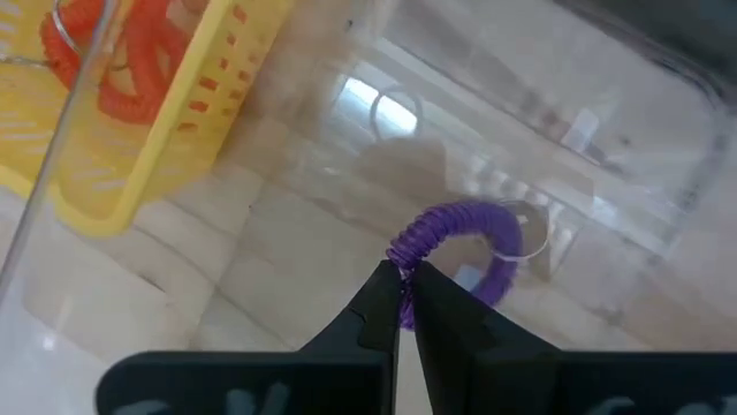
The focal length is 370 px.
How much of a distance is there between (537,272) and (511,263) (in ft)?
0.03

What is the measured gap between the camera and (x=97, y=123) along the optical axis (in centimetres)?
13.6

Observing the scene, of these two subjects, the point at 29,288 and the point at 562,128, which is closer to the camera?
the point at 562,128

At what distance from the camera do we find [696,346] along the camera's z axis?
0.14 metres

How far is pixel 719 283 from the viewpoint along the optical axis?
137mm

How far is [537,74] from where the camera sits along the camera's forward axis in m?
0.14

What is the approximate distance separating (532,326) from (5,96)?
20.1cm

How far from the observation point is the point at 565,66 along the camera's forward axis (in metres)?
0.14

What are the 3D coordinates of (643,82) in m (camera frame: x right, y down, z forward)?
(0.097, -0.046, 0.134)

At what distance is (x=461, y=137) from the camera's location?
5.55 inches

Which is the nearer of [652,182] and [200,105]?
[200,105]

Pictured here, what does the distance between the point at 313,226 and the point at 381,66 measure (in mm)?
66

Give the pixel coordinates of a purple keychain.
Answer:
(468, 235)

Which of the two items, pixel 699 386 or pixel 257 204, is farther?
pixel 257 204

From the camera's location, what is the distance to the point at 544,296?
14.4 cm

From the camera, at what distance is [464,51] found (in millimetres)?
138

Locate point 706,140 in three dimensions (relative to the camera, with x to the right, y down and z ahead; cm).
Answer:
(12.0, -2.6, 13.4)
